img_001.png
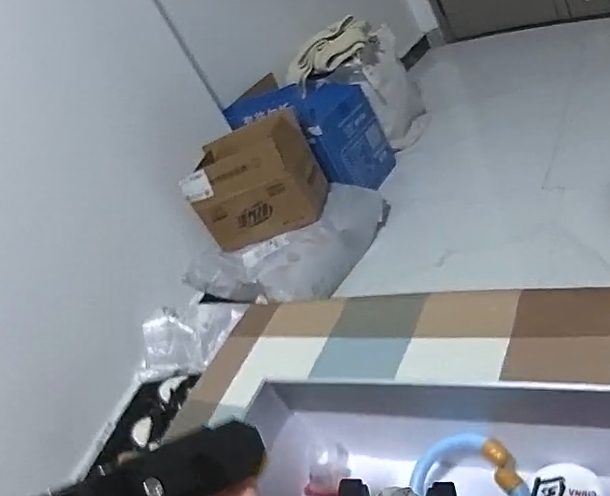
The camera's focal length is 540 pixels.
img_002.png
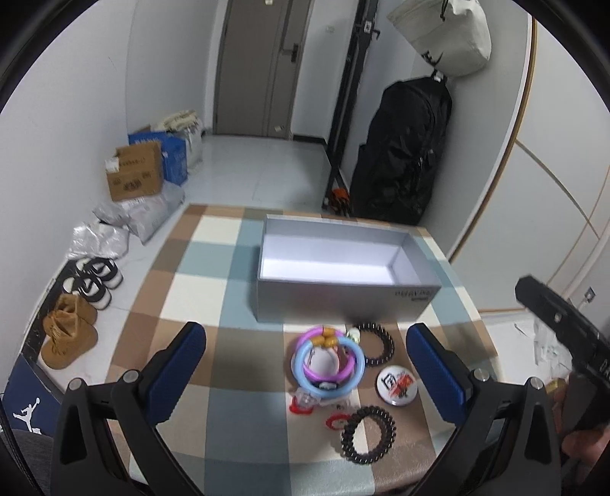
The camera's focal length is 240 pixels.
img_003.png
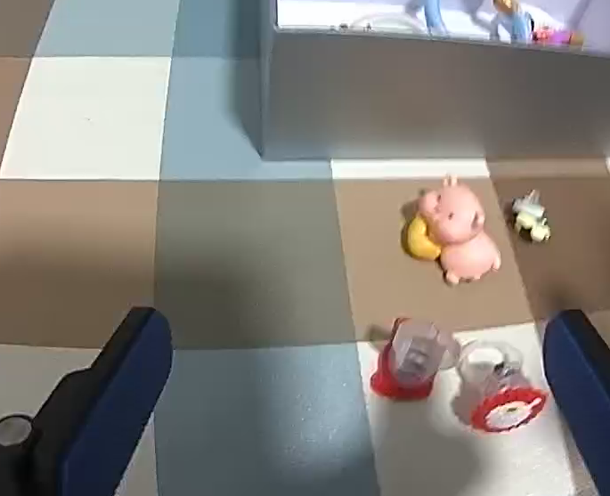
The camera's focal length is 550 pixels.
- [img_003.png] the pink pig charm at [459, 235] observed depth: 17 cm
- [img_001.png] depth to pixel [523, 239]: 102 cm
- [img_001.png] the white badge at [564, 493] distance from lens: 18 cm
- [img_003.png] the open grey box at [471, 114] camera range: 18 cm
